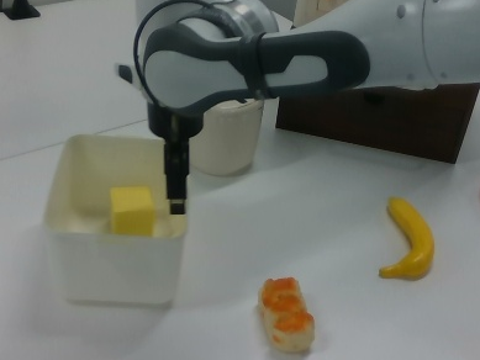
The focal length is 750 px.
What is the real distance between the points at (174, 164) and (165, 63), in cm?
21.4
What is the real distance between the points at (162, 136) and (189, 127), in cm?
3.8
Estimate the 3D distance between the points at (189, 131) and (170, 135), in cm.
2.4
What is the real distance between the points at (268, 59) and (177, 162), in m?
0.277
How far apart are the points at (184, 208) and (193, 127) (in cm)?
12.3
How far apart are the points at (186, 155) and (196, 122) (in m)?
0.054
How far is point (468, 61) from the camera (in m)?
0.662
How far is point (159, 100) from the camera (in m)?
0.807
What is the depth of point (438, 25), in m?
0.661
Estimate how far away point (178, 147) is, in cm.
98.2
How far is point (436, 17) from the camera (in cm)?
66.2
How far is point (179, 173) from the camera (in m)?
0.967
